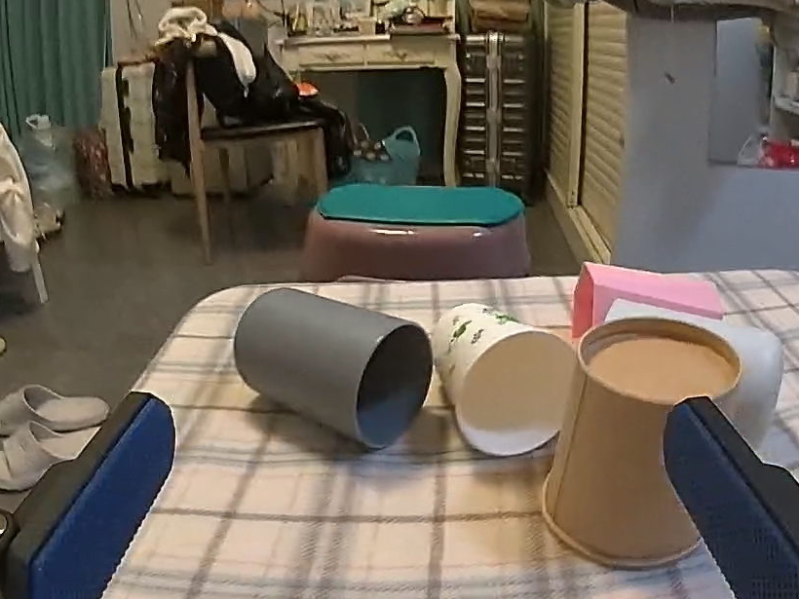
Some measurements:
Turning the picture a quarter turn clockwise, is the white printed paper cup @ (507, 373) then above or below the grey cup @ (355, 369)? Below.
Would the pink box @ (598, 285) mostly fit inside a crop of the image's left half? No.
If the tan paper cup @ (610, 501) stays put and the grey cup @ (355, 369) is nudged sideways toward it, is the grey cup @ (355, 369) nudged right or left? Right.
